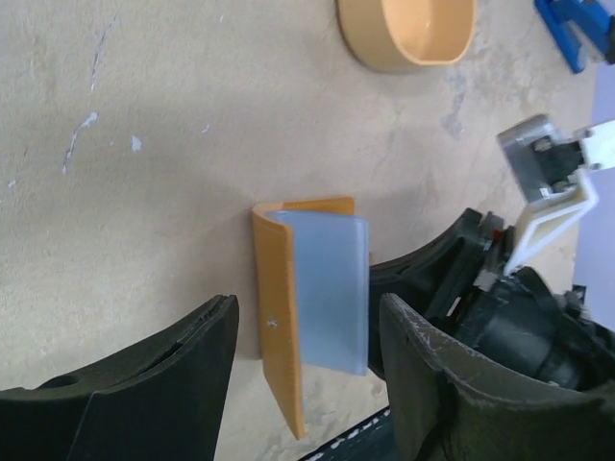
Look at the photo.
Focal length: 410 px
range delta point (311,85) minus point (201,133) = 3.9 cm
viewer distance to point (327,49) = 26.7 cm
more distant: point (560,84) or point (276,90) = point (560,84)
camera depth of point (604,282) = 60.6 cm
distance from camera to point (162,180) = 21.5 cm
